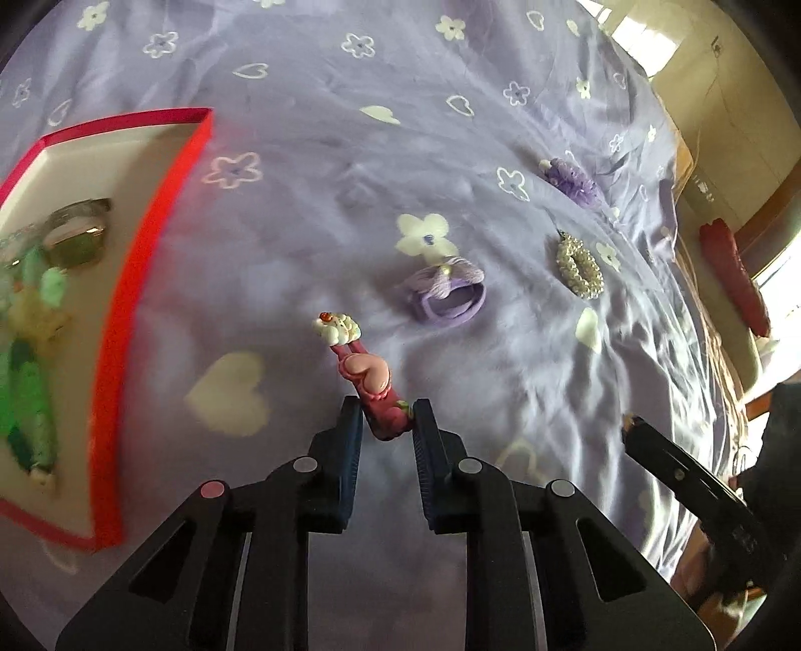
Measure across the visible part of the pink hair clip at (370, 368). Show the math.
True size ≈ 1.6 cm
Edge pixels: (349, 380), (385, 360)
Apparent size = √((385 − 349)² + (380 − 360)²) = 41 px
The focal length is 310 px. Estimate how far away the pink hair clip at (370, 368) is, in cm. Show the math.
Distance from the camera = focal length × true size ÷ apparent size = 310 × 1.6 ÷ 41 = 12.1 cm
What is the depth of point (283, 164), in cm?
18.9
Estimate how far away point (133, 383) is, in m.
0.103
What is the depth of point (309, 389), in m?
0.130
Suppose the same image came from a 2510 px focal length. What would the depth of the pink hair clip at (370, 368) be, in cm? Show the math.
Distance from the camera = focal length × true size ÷ apparent size = 2510 × 1.6 ÷ 41 = 98.0 cm
